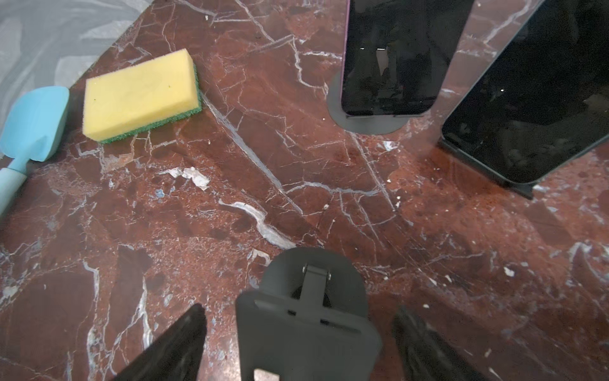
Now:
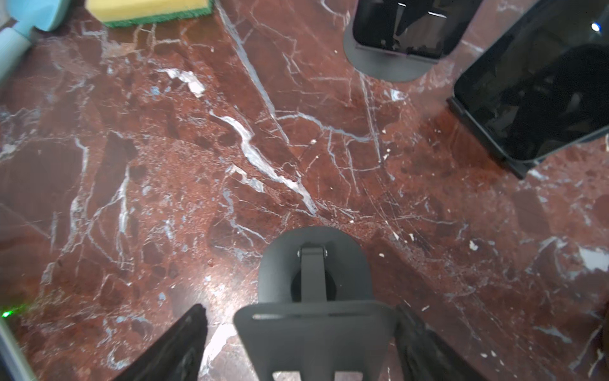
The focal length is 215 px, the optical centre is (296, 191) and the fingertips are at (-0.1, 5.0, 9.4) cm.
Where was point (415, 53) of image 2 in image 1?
[402, 113]
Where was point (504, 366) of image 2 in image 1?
out of view
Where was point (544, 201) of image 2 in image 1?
[555, 211]
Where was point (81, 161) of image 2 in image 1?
[93, 285]
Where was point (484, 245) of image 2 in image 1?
[519, 268]
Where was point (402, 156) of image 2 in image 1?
[412, 200]
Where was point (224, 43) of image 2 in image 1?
[219, 134]
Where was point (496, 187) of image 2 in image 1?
[508, 208]
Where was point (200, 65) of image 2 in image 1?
[200, 159]
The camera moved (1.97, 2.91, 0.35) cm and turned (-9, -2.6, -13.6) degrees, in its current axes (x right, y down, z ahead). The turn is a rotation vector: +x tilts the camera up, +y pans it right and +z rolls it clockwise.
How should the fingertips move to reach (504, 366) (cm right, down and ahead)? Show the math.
In image 1: out of view, so can't triangulate
Depth by eye ≈ 13.9 cm
Right of the camera ≈ 13.5 cm
Down from the camera ≈ 10.6 cm
From the fingertips = (right, down, depth) − fingertips = (13.5, 10.6, 13.9) − (-0.1, 5.0, 9.4) = (13.6, 5.6, 4.5) cm
Between the fingers? no
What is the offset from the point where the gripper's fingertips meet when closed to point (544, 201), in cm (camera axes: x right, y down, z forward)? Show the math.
In image 1: (555, 211)
Lens distortion: small
Without the rotation = (555, 211) rotated by (9, 2.6, 13.6) degrees = (565, 241)
Parallax in y = 241 − 201 = 40 px
Pixels from centre = 241 − 191 = 50 px
Depth = (focal length × move down − pixels from centre × move ahead) / parallax = (215 × 2.91 − 50 × 0.35) / 40 = (625.65 − 17.5) / 40 = 608.15 / 40 = 15.2 cm
Right of the camera = (x − centre x) × depth / focal length = (544 − 296) × 15.2 / 215 = 17.5 cm
Down from the camera = (y − centre y) × depth / focal length = (201 − 191) × 15.2 / 215 = 0.7 cm
From the fingertips = (right, down, depth) − fingertips = (17.5, 0.7, 15.2) − (-0.1, 5.0, 9.4) = (17.6, -4.3, 5.8) cm
Between the fingers? no
